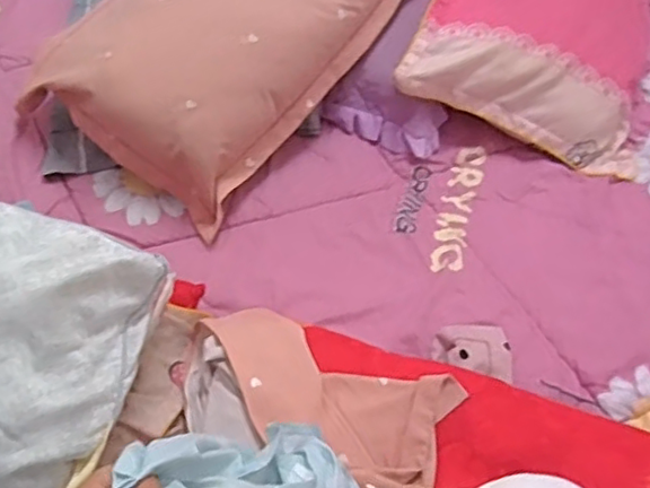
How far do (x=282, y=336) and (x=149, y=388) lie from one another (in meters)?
0.182

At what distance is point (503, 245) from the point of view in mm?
1035

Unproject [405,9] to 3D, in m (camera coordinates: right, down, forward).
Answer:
(0.125, -0.373, 1.131)

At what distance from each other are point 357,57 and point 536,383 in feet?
1.815

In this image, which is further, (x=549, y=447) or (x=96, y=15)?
(x=96, y=15)

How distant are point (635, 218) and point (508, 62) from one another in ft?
0.975

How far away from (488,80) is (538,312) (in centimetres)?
36.0

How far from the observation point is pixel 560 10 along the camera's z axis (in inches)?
45.62

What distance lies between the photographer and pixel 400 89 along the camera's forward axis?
1089mm

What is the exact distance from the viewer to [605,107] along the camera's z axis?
3.638 ft

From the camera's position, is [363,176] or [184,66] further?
[363,176]

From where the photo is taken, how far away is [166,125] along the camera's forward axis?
0.965 m

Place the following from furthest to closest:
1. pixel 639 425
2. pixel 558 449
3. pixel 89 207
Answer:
pixel 89 207 > pixel 639 425 > pixel 558 449

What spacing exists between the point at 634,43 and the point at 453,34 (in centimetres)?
32.7

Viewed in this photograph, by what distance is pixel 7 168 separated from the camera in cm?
106.7

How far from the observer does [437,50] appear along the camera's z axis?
1077 millimetres

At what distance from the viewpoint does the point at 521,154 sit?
3.713ft

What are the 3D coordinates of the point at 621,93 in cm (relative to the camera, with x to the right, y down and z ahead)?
(45.3, -23.2, 112.3)

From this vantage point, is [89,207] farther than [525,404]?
Yes

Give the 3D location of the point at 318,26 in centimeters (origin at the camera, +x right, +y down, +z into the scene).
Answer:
(-1.2, -31.8, 102.9)

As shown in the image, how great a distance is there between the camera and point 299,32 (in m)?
1.019

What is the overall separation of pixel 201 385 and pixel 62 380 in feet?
0.621

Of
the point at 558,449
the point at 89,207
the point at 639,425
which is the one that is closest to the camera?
the point at 558,449
